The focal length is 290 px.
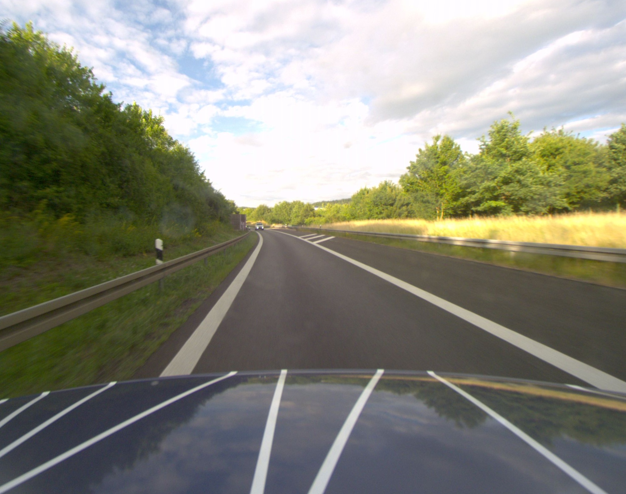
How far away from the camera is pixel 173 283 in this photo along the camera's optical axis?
722 cm

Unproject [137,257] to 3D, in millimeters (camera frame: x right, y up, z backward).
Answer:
(-6688, -389, -10226)

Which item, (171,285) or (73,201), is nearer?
(171,285)

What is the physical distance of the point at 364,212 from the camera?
50225 mm

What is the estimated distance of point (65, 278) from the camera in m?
6.39

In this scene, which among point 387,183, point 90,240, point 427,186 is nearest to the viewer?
point 90,240

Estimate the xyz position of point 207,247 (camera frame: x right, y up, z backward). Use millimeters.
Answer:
(-7030, 14, -18191)

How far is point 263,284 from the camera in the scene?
7919 mm

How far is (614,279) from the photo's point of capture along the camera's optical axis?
274 inches

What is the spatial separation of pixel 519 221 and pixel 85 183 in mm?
21664

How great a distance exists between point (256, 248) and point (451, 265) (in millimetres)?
12633

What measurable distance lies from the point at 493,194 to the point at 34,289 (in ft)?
82.2

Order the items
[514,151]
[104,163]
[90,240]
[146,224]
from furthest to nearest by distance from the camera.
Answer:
[514,151]
[146,224]
[104,163]
[90,240]

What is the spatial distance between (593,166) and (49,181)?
37.8m

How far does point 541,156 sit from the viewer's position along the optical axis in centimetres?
2714

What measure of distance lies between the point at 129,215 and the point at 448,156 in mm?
25746

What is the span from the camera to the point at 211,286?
309 inches

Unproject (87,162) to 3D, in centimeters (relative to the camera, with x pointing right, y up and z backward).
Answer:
(-799, 297, -913)

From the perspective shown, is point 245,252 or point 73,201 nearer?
point 73,201

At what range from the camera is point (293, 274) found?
30.6 ft

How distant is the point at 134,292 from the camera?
470cm

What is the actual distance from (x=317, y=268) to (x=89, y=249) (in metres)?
7.31

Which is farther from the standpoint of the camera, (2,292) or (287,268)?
(287,268)
